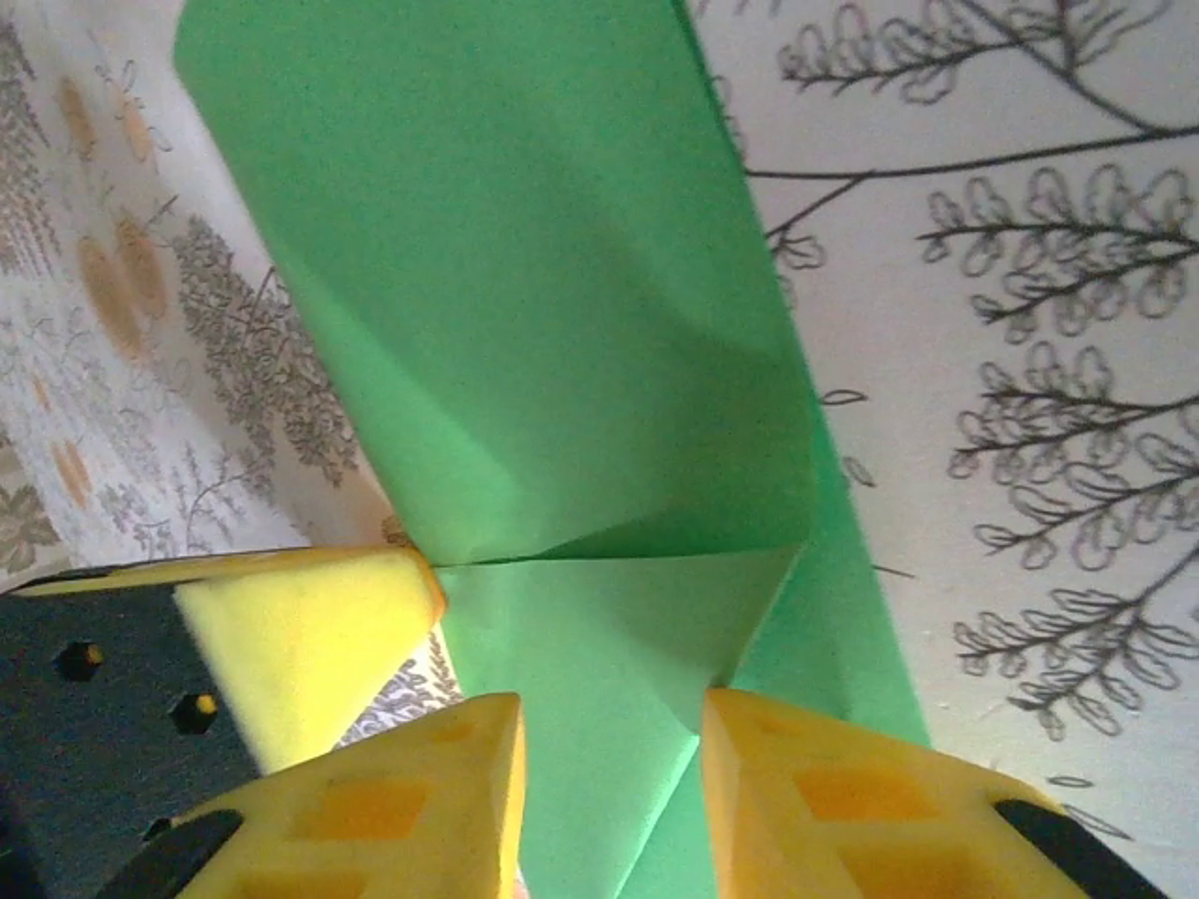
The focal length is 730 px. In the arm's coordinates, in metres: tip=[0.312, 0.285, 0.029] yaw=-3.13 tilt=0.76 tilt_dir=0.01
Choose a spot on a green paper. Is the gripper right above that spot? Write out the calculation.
Green paper: pixel (609, 647)
Going straight down, the gripper lands at: (677, 674)
Gap right in the image: about -0.012 m
Gap up in the image: about -0.001 m
Image right, in the arm's axes = (cos(yaw), sin(yaw)) = (cos(-3.13), sin(-3.13)) = (-1.000, -0.012)
Image up, in the arm's axes = (-sin(yaw), cos(yaw)) = (0.012, -1.000)
Move = gap right * image right + gap up * image up = -0.012 * (-1.000, -0.012) + (-0.001) * (0.012, -1.000) = (0.012, 0.001) m
Target = tip + move = (0.312, 0.285) + (0.012, 0.001) = (0.324, 0.286) m
Length of the move = sqrt(0.012^2 + 0.001^2) = 0.012 m
Lined up (within 0.02 m)? 0.012 < 0.02, so yes
